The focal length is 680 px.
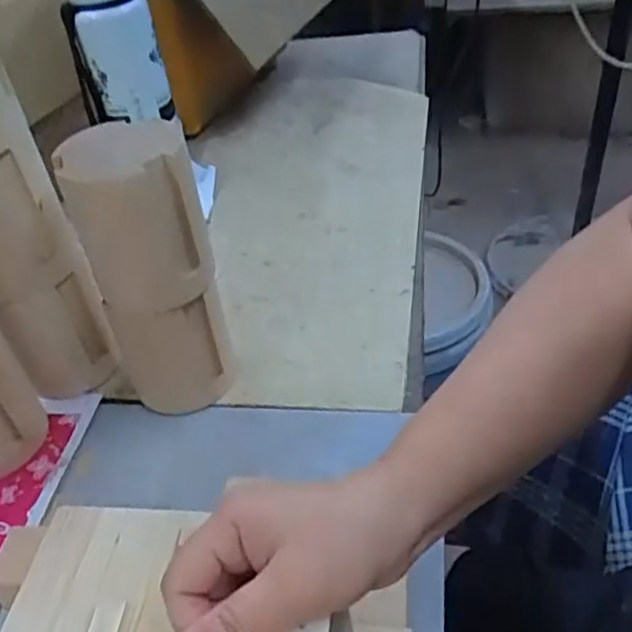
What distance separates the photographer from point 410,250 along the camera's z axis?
0.611 metres

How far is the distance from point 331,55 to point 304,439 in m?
0.705

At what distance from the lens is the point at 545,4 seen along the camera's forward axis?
6.159ft

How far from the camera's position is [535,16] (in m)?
1.882

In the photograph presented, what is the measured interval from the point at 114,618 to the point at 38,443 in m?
0.181

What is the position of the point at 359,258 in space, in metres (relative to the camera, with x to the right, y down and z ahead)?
(0.039, -0.052, 0.610)

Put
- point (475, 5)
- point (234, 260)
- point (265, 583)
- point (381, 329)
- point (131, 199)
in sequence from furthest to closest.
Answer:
point (475, 5), point (234, 260), point (381, 329), point (131, 199), point (265, 583)

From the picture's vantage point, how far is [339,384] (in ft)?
1.668

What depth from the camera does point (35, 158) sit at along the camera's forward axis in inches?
17.41

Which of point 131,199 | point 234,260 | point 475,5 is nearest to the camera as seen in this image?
point 131,199

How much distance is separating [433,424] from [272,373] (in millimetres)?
252

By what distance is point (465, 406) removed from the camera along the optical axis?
28.6 cm

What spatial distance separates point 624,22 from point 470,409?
1.757 meters

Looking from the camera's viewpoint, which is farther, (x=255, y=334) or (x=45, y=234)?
(x=255, y=334)

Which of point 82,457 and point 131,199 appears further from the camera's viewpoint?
point 82,457

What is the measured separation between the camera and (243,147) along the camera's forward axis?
78.3cm

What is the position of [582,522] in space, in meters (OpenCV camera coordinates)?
(0.286, 0.221, 0.727)

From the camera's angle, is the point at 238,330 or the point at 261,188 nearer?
the point at 238,330

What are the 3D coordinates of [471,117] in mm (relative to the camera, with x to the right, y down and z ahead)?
(502, -641, 2191)

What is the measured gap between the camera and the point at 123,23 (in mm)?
610

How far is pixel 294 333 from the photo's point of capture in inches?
21.73

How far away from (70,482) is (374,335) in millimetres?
250

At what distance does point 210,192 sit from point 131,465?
34.8cm
